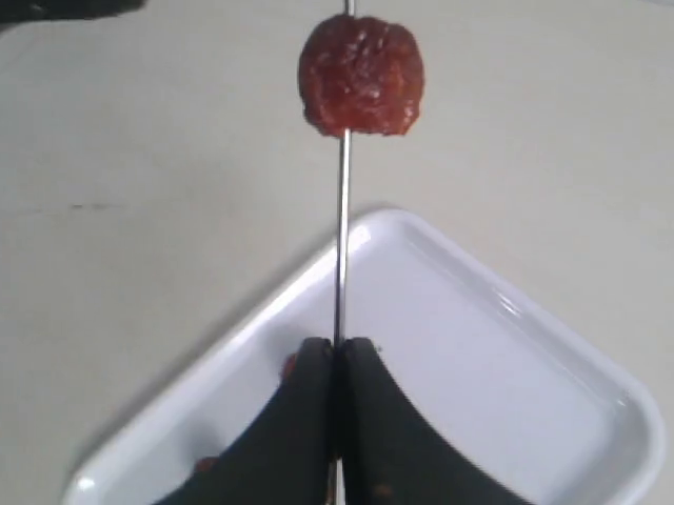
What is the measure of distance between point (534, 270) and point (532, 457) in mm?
91

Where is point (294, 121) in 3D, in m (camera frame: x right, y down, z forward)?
(-0.032, -0.088, 0.411)

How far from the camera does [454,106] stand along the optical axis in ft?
1.164

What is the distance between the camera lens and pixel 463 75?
36.7 cm

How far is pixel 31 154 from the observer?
536mm

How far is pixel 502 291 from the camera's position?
26.3cm

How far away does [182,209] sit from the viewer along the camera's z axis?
404mm

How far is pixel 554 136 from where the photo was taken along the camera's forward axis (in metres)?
0.311

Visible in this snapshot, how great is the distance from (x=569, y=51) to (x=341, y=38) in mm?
299

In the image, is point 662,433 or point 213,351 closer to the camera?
point 662,433

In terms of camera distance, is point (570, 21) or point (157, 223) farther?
point (157, 223)

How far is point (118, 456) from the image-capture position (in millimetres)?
297

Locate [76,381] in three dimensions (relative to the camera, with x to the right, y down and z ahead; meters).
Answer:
(-0.172, 0.100, 0.349)

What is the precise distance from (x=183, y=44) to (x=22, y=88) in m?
0.234

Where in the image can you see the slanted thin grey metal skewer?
(343,242)

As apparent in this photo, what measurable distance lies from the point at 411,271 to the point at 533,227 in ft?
0.231

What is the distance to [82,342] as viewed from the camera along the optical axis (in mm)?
367

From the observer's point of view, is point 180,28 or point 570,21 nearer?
point 570,21
